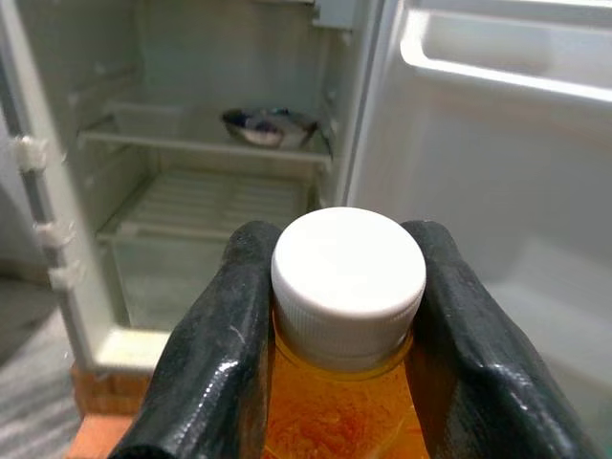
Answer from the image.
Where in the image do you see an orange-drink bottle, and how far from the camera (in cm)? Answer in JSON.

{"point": [338, 410], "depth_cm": 8}

